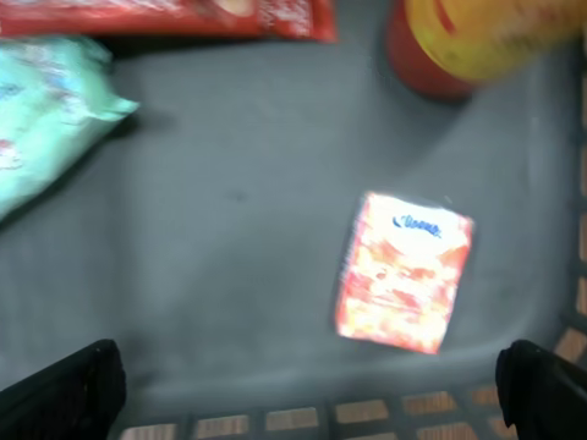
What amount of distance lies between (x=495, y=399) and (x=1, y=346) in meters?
0.259

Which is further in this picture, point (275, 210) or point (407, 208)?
point (275, 210)

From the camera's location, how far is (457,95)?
189 mm

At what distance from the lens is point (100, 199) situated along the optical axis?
0.208 metres

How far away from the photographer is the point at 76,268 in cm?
21.2

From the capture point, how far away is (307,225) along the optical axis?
0.697ft

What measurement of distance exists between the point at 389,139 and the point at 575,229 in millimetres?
108

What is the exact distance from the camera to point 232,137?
0.677 ft

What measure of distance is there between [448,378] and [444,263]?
0.071 metres

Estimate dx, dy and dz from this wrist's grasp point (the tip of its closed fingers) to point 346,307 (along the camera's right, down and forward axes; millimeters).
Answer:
(22, 9, 100)

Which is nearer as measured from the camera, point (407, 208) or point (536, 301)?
point (407, 208)

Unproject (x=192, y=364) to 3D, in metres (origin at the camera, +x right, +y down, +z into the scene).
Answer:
(-0.055, 0.079, 0.219)

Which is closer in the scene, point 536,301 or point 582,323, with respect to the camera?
point 582,323

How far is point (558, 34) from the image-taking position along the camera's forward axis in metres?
0.114

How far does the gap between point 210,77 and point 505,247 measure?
18.3 centimetres

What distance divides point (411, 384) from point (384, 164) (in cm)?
12.0

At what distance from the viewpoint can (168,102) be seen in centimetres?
20.3

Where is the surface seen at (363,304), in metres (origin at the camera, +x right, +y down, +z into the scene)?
(0.035, 0.042, 0.195)

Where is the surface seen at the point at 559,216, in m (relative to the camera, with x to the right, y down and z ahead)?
(0.145, -0.002, 0.206)

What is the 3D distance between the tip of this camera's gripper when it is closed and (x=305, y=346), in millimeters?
129

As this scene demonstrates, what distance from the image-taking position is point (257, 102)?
0.204m

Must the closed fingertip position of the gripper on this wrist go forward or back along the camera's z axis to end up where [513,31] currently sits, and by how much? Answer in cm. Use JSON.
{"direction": "forward", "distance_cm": 2.0}

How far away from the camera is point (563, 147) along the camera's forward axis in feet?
0.657

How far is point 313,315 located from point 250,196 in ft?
0.241

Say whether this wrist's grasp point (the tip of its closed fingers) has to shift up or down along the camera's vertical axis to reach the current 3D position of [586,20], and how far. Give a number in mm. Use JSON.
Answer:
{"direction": "up", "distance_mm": 89}
